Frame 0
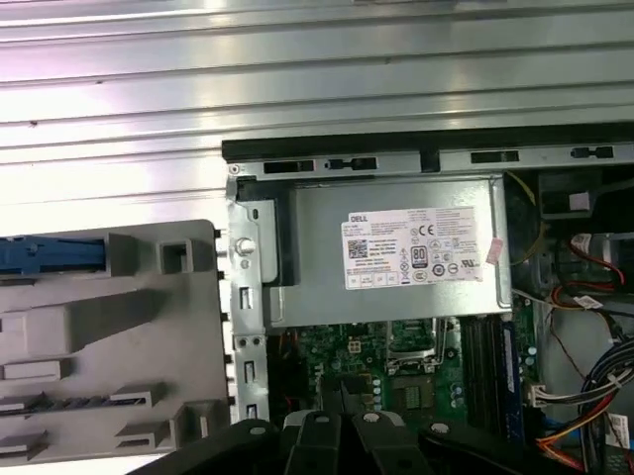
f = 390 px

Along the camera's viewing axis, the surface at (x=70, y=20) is 38.5 cm out.
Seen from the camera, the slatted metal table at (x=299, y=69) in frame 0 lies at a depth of 38.6 cm.
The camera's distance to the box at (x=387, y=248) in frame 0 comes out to 21.9 cm.
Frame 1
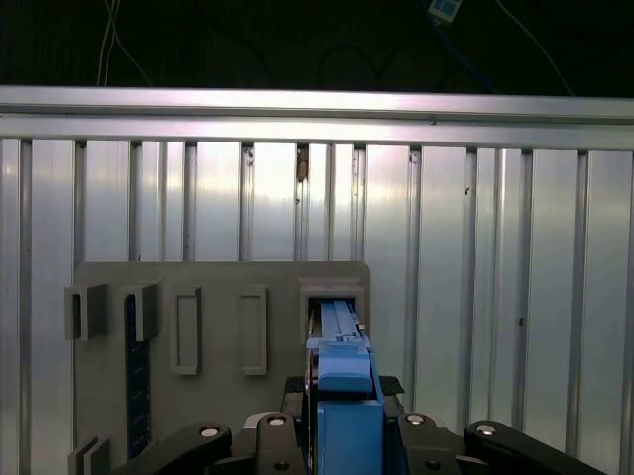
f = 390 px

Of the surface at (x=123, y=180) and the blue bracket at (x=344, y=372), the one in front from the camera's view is the blue bracket at (x=344, y=372).
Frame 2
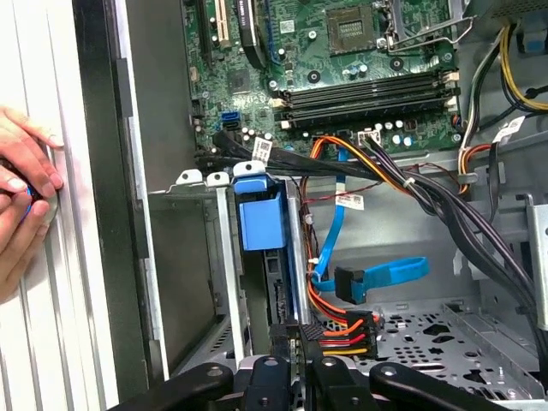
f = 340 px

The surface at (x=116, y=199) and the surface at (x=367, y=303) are 25.6 cm apart.
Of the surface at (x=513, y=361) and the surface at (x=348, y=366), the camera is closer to the surface at (x=348, y=366).
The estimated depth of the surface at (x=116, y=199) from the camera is 17.7 cm.
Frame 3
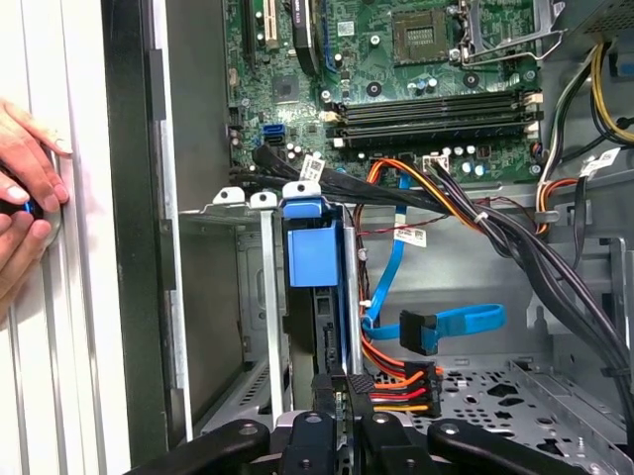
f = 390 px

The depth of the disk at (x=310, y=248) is 17.9 cm.
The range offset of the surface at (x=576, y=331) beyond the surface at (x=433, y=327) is 4.7 cm.
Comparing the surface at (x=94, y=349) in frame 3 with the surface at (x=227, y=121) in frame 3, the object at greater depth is the surface at (x=94, y=349) in frame 3.
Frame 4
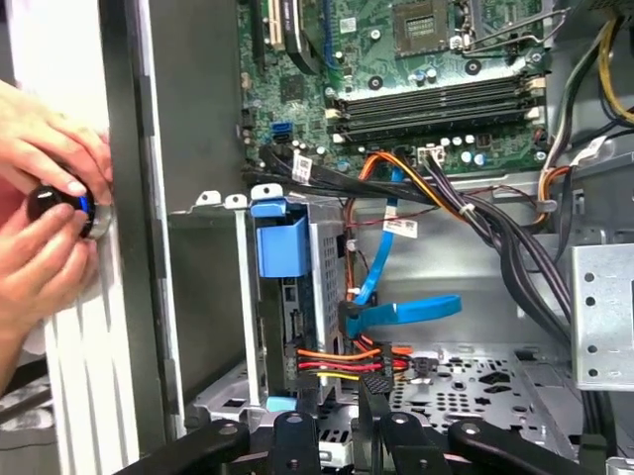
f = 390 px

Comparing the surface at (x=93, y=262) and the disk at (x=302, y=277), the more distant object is the surface at (x=93, y=262).
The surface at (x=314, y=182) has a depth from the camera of 27.5 cm.
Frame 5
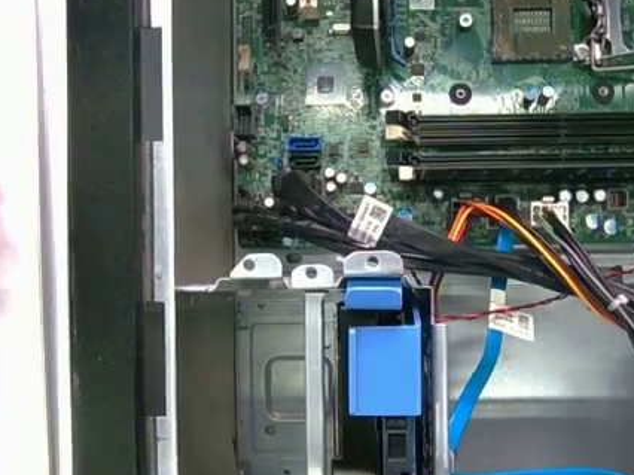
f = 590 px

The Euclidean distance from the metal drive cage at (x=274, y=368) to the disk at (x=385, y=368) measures 16.6 cm.
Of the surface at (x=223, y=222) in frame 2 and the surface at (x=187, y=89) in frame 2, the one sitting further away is the surface at (x=187, y=89) in frame 2.
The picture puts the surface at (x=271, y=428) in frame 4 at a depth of 11.9 cm.
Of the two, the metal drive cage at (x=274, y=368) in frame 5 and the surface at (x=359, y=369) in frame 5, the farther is the metal drive cage at (x=274, y=368) in frame 5.
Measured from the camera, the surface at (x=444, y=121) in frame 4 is 29.0 cm away.
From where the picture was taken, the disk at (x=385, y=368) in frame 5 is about 16.9 cm away.
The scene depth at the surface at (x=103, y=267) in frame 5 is 16.4 cm.
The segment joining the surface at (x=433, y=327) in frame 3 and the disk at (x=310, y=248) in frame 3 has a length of 6.3 cm.
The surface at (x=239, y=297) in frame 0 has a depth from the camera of 20.4 cm.
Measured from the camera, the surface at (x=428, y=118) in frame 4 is 30.3 cm away.
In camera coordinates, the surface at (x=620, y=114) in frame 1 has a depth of 27.4 cm.
